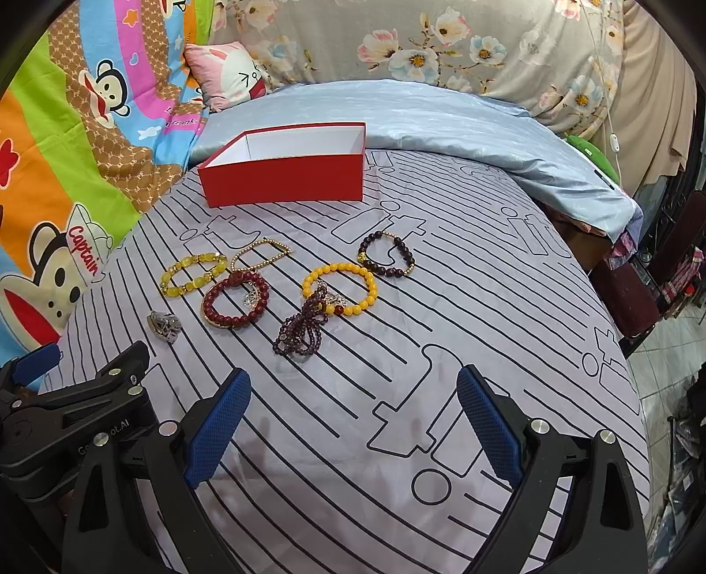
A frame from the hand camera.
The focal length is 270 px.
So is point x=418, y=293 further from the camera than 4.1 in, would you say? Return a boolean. True
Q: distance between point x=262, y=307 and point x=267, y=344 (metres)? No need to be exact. approx 0.03 m
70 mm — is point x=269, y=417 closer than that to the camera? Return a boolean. False
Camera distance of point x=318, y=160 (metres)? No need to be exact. Its depth is about 0.30 m.
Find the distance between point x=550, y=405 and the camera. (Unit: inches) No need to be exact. Around 6 in.
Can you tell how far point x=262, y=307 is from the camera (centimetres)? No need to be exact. About 22 cm from the camera.
